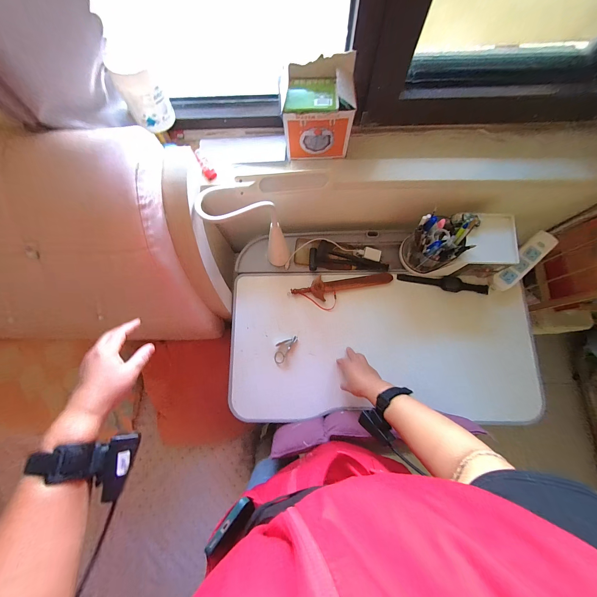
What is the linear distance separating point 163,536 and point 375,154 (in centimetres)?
124.7

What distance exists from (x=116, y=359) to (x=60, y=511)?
16.5cm

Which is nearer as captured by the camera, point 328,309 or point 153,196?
point 153,196

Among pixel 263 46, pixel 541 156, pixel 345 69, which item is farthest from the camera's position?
pixel 541 156

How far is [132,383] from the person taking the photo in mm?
361

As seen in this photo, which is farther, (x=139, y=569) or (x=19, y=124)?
(x=139, y=569)

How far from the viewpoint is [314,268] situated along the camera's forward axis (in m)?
0.722

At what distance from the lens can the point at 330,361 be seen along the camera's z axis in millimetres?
690

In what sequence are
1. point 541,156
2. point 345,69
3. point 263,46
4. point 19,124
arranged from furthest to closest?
point 541,156 > point 263,46 > point 345,69 > point 19,124

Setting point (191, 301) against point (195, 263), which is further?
point (191, 301)

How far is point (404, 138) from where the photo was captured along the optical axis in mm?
629

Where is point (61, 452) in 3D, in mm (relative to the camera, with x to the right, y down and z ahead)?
(-260, 169, 285)

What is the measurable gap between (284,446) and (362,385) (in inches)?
9.39

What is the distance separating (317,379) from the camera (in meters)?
0.686

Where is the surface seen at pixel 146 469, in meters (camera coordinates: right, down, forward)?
(-0.477, 0.534, 0.813)

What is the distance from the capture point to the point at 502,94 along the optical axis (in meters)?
0.585

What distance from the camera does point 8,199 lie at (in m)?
0.428

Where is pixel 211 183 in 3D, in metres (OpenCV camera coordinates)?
(-0.205, -0.271, 0.611)

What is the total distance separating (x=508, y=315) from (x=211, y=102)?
911 millimetres

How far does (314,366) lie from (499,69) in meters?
0.774

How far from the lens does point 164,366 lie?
776 millimetres

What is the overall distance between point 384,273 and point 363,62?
0.451m

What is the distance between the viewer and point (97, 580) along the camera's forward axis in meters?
0.764
